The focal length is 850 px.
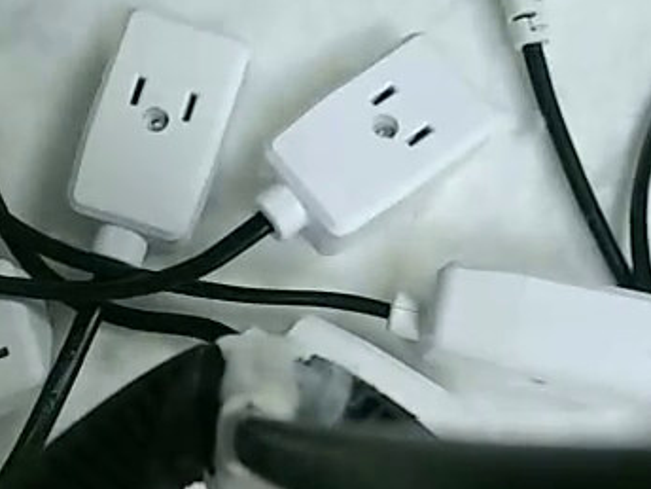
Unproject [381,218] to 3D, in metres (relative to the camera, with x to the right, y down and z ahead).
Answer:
(0.012, -0.006, 0.187)

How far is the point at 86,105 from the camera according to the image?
0.21m

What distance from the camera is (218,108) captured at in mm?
189

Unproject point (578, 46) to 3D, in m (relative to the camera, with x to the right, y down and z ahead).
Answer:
(0.063, -0.049, 0.216)

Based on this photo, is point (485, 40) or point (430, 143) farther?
point (485, 40)

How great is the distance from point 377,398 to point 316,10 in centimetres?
12.7

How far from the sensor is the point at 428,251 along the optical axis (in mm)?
201

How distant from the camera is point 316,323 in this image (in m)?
0.18

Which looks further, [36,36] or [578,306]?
[36,36]

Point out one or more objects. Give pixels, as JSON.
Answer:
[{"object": "held plug", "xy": [254, 410]}]

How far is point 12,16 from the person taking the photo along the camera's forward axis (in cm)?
21.5

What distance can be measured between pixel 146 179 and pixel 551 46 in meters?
0.11

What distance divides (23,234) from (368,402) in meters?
0.10

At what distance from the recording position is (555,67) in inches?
8.45

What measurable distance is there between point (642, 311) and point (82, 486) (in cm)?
11.7

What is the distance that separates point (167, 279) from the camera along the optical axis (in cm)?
18.1

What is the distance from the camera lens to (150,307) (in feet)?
0.64
